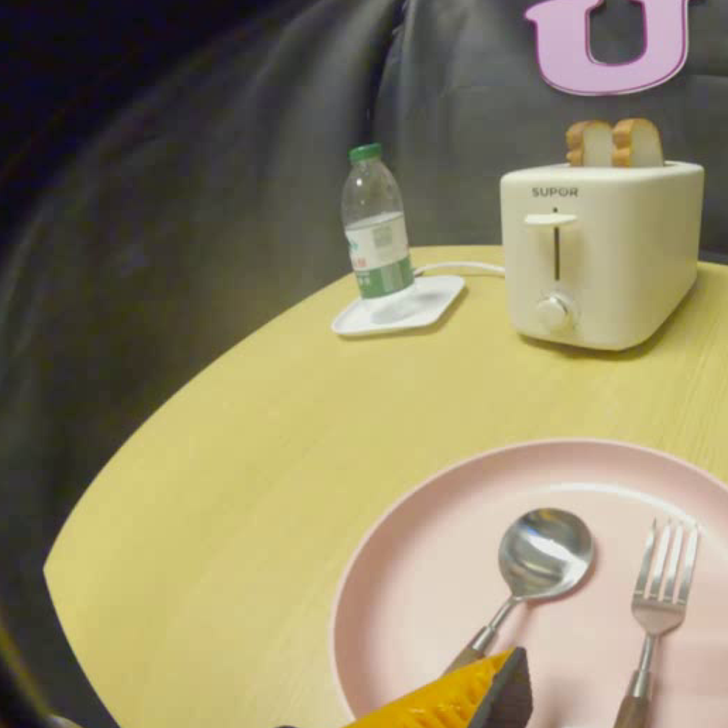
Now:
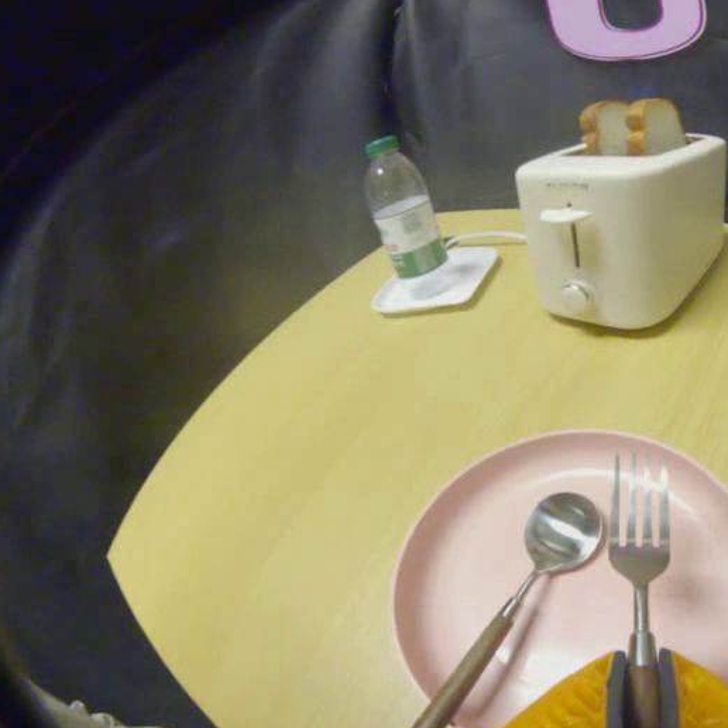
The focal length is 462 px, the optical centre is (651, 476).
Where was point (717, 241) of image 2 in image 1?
[691, 273]
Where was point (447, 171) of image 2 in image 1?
[419, 203]
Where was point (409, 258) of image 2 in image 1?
[376, 276]
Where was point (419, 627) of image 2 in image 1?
[366, 659]
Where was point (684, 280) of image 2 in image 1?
[662, 306]
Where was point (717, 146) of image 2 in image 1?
[696, 170]
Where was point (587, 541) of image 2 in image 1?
[575, 562]
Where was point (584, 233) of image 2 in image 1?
[568, 241]
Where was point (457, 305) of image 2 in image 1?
[422, 328]
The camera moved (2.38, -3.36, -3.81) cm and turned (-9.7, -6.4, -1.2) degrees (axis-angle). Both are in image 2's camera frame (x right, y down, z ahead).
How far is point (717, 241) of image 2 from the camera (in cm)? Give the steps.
Same point in image 1: (691, 273)
Lens distortion: too large to triangulate
Depth by eye ≈ 40.7 cm
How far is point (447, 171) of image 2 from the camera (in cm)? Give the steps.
Same point in image 1: (419, 203)
Lens distortion: too large to triangulate
Depth by eye ≈ 61.3 cm
